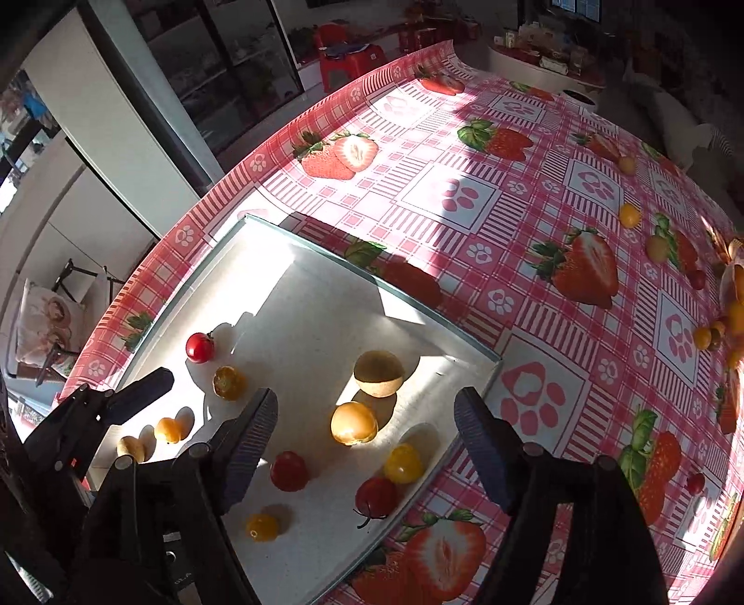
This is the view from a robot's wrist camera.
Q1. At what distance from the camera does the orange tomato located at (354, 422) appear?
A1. I'd estimate 5.5 inches.

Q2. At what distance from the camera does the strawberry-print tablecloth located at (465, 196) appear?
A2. I'd estimate 8.7 inches.

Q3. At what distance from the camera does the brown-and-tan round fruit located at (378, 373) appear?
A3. I'd estimate 6.0 inches.

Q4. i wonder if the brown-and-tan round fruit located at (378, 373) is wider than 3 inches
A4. No.

